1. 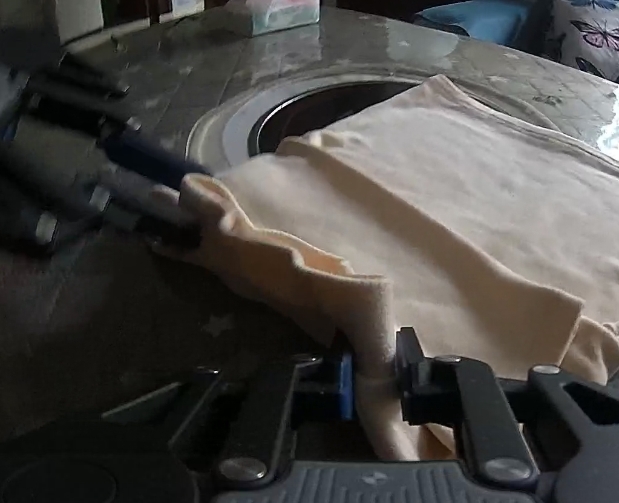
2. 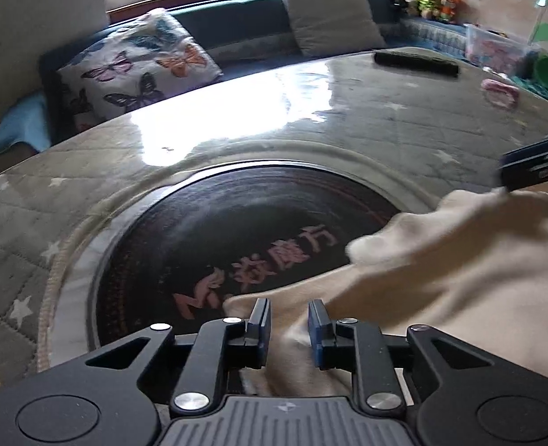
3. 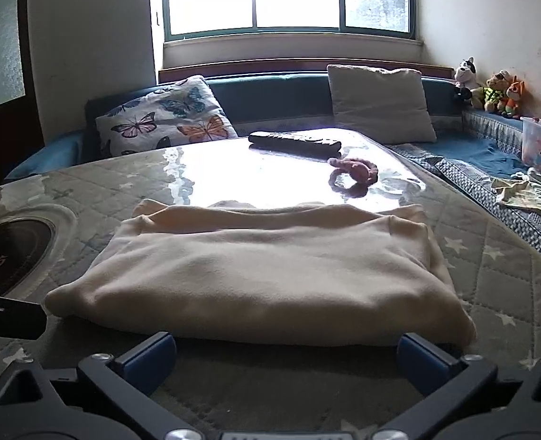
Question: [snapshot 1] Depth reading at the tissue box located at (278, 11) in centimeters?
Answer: 58.5 cm

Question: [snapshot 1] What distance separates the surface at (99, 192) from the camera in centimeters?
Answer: 17.8 cm

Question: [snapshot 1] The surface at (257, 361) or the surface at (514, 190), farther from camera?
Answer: the surface at (514, 190)

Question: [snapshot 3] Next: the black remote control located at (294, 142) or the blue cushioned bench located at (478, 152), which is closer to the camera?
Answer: the black remote control

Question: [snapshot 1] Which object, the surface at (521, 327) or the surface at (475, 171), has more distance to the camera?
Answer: the surface at (475, 171)

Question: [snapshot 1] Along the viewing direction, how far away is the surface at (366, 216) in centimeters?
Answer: 25.2 cm

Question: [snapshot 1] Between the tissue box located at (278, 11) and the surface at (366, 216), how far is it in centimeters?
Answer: 47.4 cm

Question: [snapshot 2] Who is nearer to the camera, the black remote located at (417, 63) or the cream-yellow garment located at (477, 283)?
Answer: the cream-yellow garment

